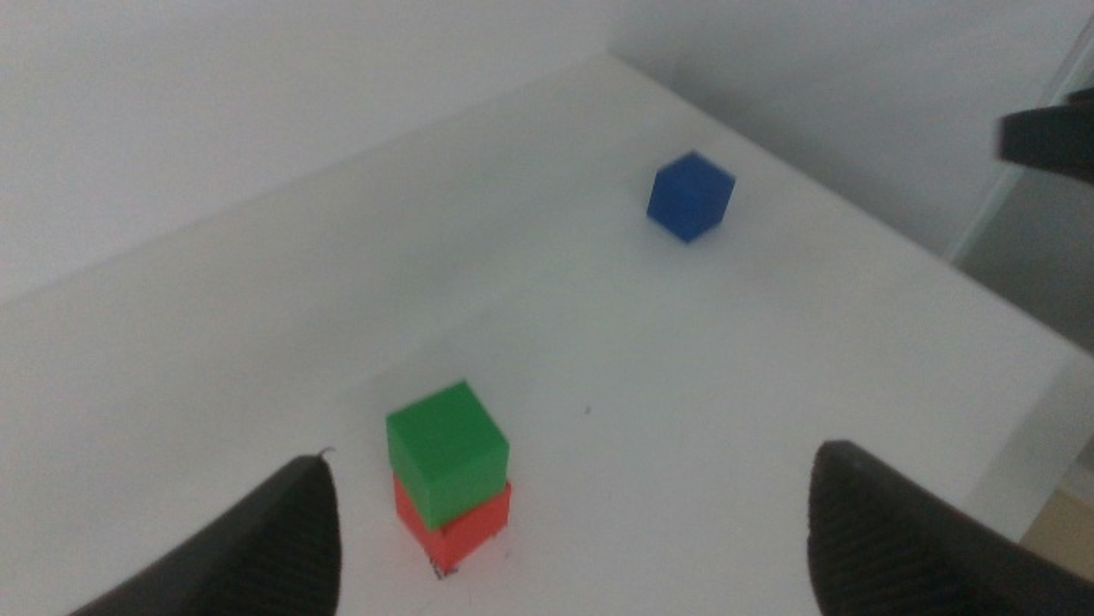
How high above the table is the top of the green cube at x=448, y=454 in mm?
Its top is 106 mm up.

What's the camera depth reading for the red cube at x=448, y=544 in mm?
Depth: 459 mm.

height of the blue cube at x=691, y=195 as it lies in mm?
Its top is 65 mm up.

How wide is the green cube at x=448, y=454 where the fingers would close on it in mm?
I'd say 62 mm.

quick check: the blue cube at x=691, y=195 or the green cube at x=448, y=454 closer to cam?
The green cube, I think.

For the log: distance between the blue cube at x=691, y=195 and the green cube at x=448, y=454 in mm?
Somewhere around 340 mm.

